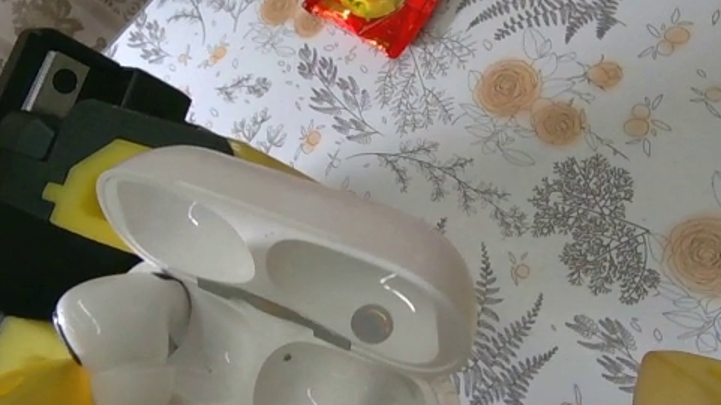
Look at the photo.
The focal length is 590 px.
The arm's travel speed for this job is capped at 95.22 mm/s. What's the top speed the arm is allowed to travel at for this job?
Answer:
The arm may travel at up to 95.22 mm/s.
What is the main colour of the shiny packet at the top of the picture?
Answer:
The shiny packet is mainly red.
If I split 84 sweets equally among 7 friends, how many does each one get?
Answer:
12 sweets each
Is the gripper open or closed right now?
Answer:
The gripper looks open, with its yellow fingers far apart at the bottom edges.
Pick whichever of the white charging case at column 326, row 357 and the earbud at column 122, row 327 is closer to the fingertips.
Answer:
the white charging case
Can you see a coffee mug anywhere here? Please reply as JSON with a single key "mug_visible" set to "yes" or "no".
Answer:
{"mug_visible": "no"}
